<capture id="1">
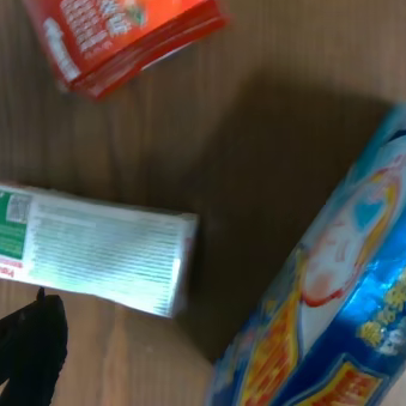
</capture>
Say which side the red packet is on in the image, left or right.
Left.
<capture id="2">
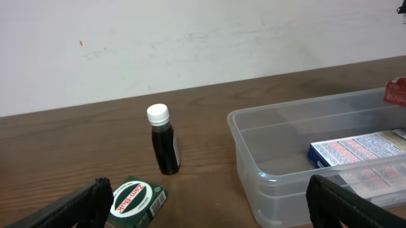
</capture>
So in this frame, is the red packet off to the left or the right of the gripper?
Right.
